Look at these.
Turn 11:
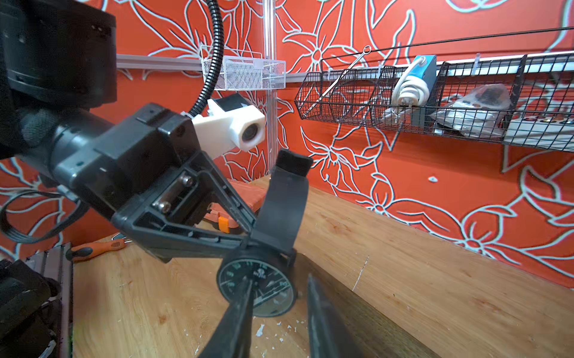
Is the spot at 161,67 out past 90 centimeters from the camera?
nope
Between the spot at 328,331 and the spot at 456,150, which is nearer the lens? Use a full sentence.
From the camera's viewpoint, the closer of the spot at 456,150 and the spot at 328,331 is the spot at 328,331.
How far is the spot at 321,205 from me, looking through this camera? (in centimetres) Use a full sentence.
In camera coordinates, the spot at 321,205 has a depth of 70 centimeters.
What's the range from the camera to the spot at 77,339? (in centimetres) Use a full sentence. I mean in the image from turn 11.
Measured from the camera, the spot at 77,339 is 32 centimeters away.
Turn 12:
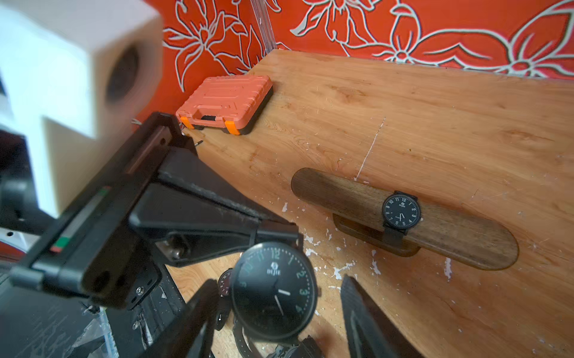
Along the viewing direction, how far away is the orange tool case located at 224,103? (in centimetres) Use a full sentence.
The distance between the lens and the orange tool case located at 224,103 is 48 centimeters.
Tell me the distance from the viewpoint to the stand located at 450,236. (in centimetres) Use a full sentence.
The distance between the lens and the stand located at 450,236 is 22 centimeters.
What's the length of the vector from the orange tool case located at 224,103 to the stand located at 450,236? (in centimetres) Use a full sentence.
Going straight from the orange tool case located at 224,103 to the stand located at 450,236 covers 47 centimeters.
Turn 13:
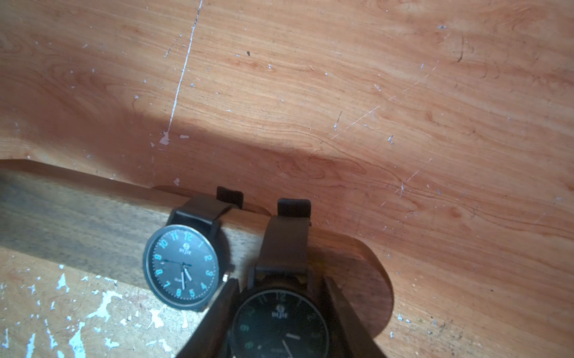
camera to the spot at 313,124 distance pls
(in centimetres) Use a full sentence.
The depth of the spot at 313,124 is 23 centimeters.
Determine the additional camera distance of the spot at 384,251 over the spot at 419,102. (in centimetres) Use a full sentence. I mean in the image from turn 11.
The range offset of the spot at 384,251 beyond the spot at 419,102 is 12 centimeters.
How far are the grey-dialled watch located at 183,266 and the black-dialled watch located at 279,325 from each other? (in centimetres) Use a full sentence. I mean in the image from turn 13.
As the crow flies, the grey-dialled watch located at 183,266 to the black-dialled watch located at 279,325 is 5 centimeters.
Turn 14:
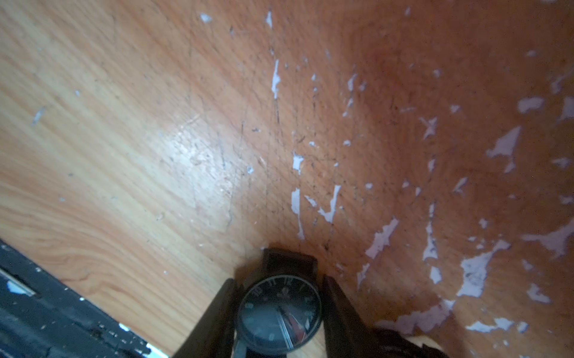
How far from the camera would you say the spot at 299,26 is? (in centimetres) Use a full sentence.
The z-distance from the camera to the spot at 299,26 is 7 centimeters.
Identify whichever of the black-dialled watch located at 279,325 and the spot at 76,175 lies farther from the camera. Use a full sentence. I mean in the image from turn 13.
When the black-dialled watch located at 279,325 and the spot at 76,175 are compared by camera distance, the farther is the spot at 76,175.
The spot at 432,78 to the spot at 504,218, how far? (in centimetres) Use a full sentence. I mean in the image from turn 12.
The 3D distance between the spot at 432,78 and the spot at 504,218 comes to 33 centimeters.
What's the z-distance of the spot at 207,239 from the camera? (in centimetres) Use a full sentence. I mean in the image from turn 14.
Relative to the camera, the spot at 207,239 sits at a depth of 10 centimeters.
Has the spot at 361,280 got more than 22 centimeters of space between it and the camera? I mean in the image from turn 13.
nope
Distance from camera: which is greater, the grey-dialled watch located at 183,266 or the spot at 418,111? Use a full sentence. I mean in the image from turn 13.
When the grey-dialled watch located at 183,266 and the spot at 418,111 are compared by camera distance, the farther is the spot at 418,111.
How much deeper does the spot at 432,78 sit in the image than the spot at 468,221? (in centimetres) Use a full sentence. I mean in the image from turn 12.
Subtracting the depth of the spot at 468,221 from that of the spot at 432,78 gives 24 centimeters.
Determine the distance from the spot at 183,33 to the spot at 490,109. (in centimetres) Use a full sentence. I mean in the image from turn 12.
A string stretched from the spot at 183,33 to the spot at 490,109 would measure 70 centimeters.
